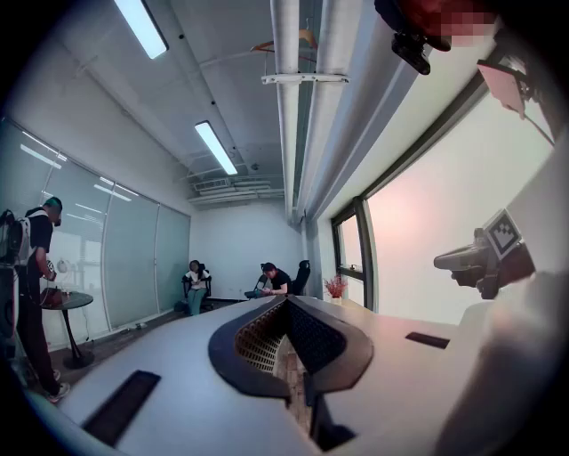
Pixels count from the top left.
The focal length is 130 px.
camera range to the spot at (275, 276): 7 ft.
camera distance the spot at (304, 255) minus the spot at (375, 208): 5 ft.
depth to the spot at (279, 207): 12 ft.
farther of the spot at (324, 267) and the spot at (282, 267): The spot at (282, 267).
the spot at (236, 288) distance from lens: 11 ft.
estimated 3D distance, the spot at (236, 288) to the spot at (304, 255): 6 ft.
